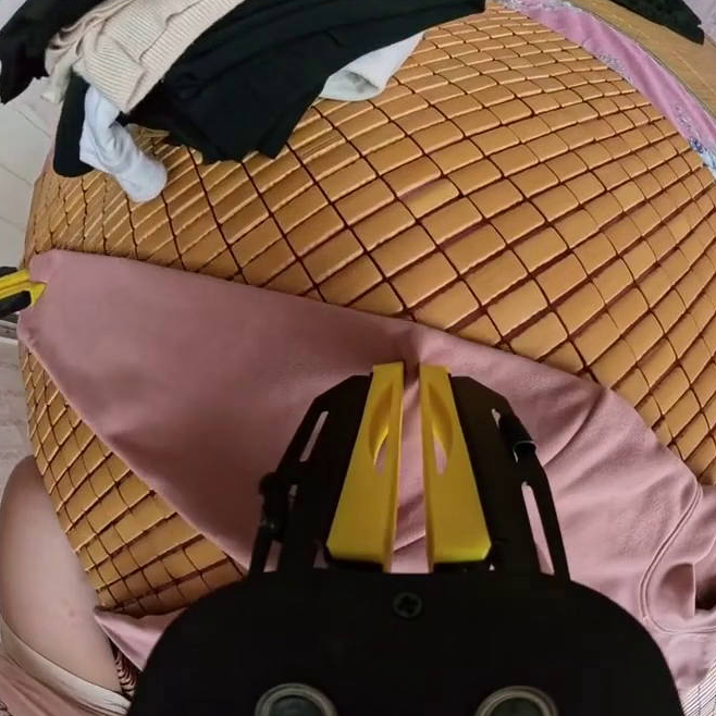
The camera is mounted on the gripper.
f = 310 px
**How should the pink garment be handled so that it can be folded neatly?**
Grip it gently by its edges and smooth out the wrinkles before folding it.

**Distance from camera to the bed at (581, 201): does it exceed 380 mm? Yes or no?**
no

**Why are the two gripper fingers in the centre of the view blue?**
They are yellow, not blue.

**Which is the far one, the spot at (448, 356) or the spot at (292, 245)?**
the spot at (292, 245)

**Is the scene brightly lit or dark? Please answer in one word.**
Bright

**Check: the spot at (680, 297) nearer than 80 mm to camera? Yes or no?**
no

